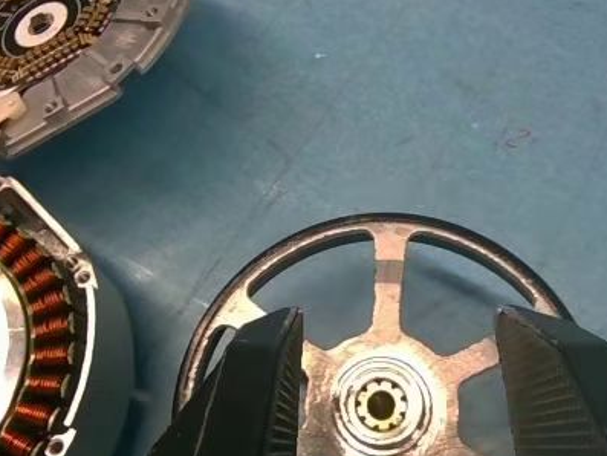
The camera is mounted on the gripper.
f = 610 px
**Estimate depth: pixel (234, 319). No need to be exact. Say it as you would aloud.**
one hundred thirty-one millimetres

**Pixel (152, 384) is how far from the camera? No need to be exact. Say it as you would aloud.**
one hundred fifty-four millimetres

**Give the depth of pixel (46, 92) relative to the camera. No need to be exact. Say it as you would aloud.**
one hundred fifty millimetres

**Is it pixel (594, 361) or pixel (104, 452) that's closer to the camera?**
pixel (594, 361)

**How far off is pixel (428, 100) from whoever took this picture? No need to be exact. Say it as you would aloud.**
one hundred eighty-seven millimetres

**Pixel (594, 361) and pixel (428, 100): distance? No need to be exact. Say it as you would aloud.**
one hundred twenty-seven millimetres

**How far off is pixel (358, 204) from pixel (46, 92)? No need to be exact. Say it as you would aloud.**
eighty-five millimetres

